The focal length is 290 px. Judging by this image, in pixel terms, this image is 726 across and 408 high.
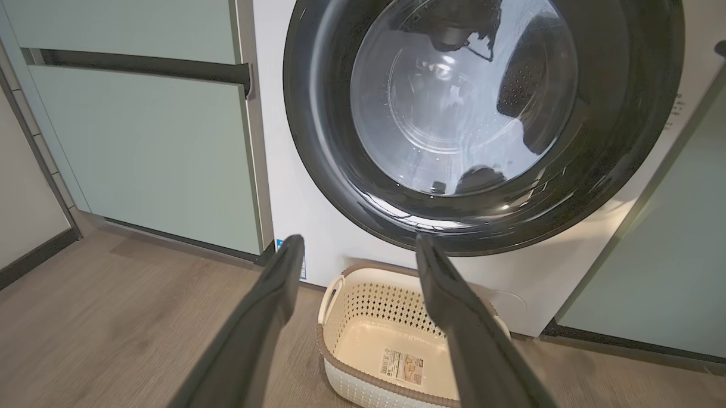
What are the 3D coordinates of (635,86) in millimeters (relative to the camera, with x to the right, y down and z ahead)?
(304, -132, 311)

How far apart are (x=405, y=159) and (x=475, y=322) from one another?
0.43 m

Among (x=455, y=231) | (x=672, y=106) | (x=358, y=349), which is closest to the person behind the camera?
(x=672, y=106)

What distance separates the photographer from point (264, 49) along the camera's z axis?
42.1cm

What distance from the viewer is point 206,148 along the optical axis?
0.54 m

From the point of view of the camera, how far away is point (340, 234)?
58.2cm

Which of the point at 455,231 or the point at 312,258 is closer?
the point at 455,231

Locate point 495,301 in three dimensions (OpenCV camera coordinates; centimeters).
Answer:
(26.4, 19.5, 58.3)

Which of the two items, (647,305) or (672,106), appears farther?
(647,305)

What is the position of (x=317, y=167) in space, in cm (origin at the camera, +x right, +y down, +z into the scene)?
(-7.3, -5.8, 47.3)

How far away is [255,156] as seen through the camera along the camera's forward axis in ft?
1.75

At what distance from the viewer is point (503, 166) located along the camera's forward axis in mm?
427

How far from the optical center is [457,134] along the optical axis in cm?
43.8

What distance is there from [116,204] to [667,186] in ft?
3.58

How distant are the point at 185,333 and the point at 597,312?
2.716 feet

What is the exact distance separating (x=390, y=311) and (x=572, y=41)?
55.5 cm

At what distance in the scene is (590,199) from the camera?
0.38m

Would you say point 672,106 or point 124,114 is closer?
point 672,106

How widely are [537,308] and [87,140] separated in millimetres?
1006

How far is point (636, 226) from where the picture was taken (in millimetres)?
432

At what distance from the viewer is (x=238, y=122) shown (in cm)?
49.6

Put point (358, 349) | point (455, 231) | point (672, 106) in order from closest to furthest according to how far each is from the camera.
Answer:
point (672, 106), point (455, 231), point (358, 349)

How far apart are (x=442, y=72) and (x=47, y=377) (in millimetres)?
892
